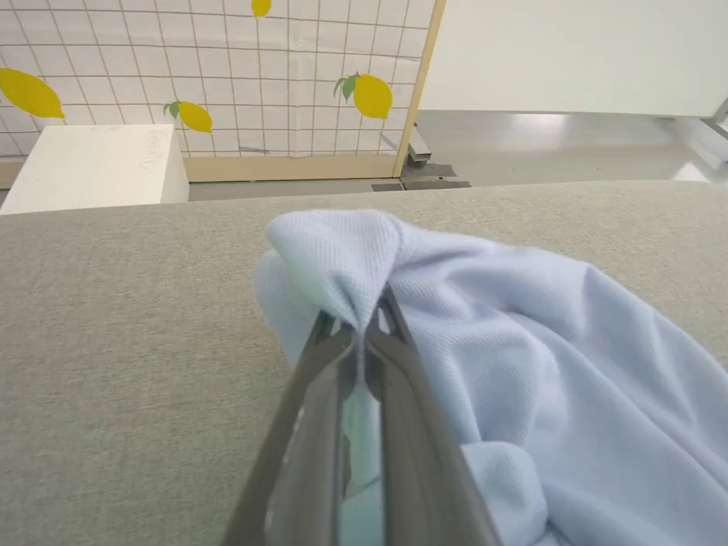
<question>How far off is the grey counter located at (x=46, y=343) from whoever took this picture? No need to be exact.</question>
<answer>Its depth is about 18 centimeters.</answer>
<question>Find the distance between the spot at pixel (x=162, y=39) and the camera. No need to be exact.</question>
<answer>Close to 57 centimeters.</answer>
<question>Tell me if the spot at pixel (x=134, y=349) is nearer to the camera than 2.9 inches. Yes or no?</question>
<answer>No</answer>
